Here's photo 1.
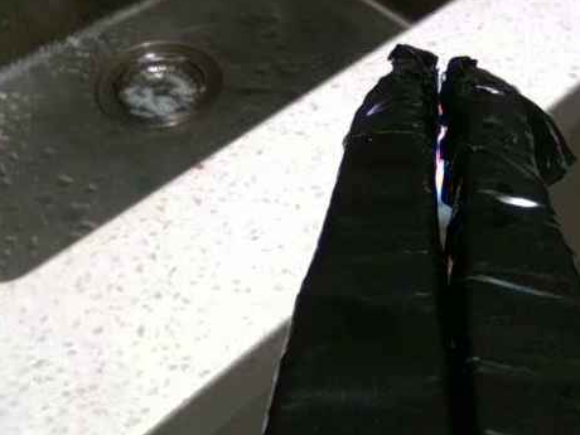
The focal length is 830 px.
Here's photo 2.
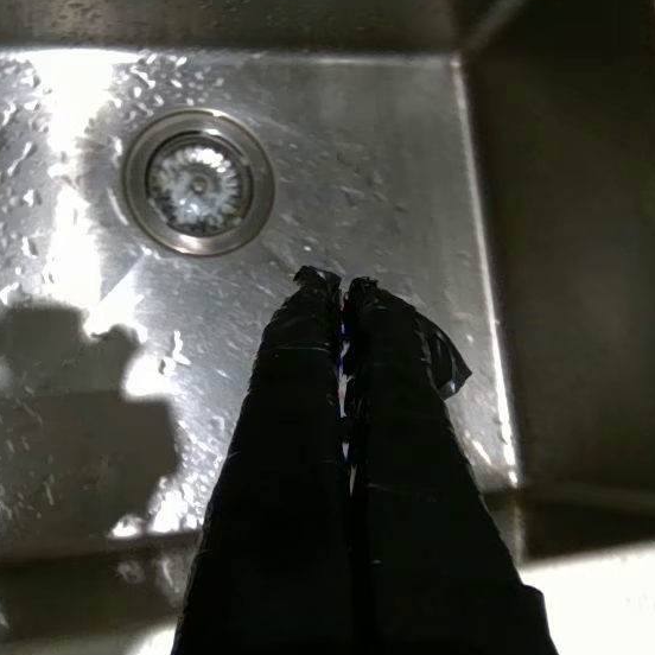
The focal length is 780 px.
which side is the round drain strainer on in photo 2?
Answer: Left
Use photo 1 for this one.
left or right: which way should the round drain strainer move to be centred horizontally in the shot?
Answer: Right
